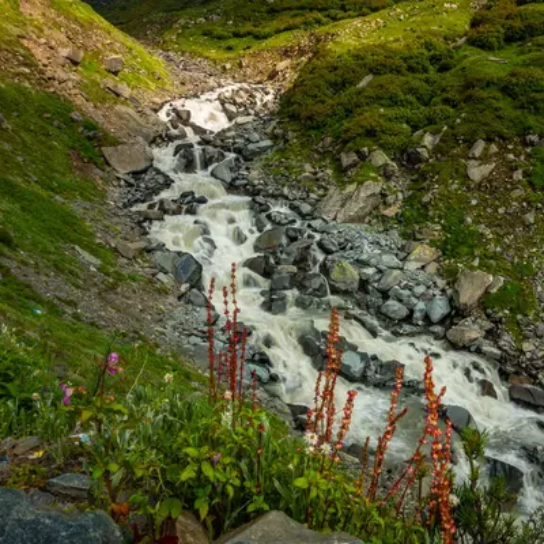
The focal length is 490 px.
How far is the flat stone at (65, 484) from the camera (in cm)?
393.9
